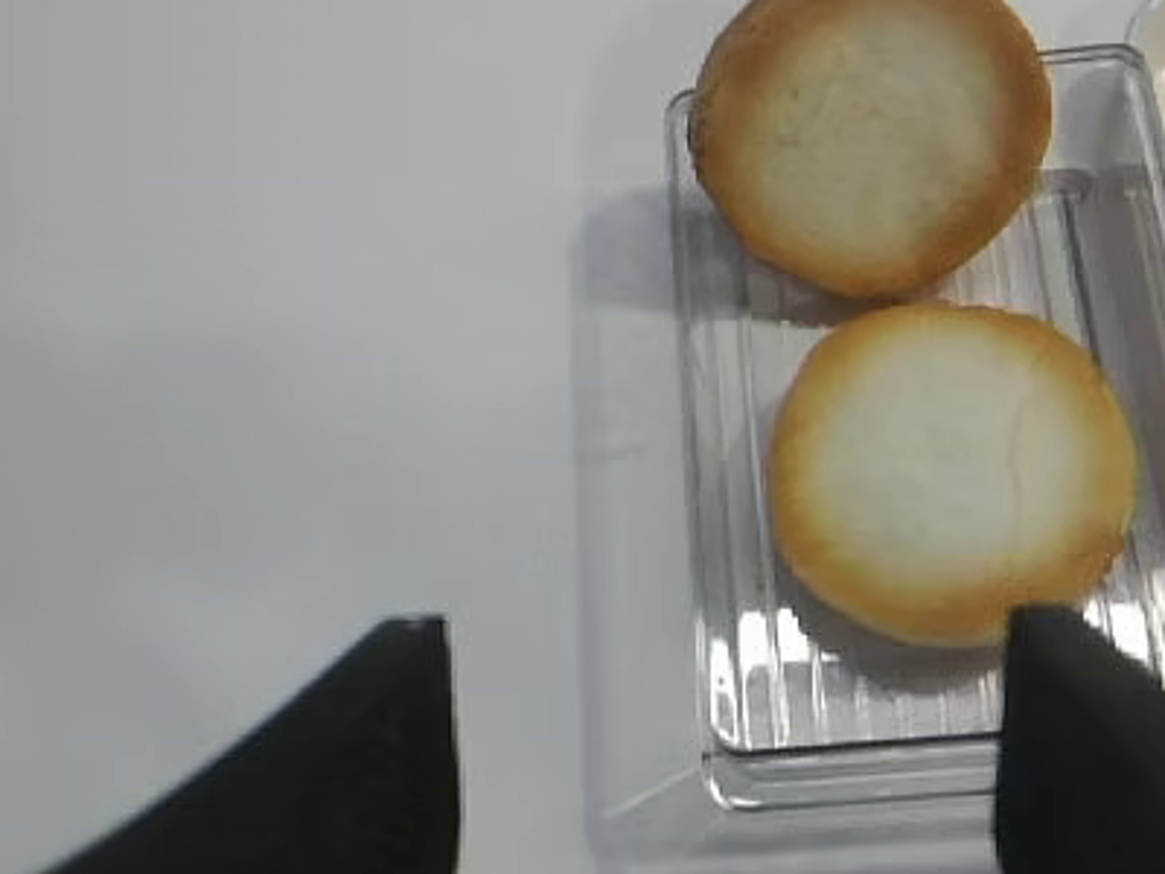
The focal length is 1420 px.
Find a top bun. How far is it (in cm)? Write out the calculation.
Pixel: (875, 106)
Endpoints: (752, 2), (988, 239)
Size in the image = sqrt((988 - 752)^2 + (239 - 2)^2) = 334 px
Real size ≈ 9.5 cm
Depth = focal length * real size / size in the image = 1420 * 9.5 / 334 = 40.4 cm
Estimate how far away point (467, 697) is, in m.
0.391
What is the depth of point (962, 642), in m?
0.358
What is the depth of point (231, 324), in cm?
44.7
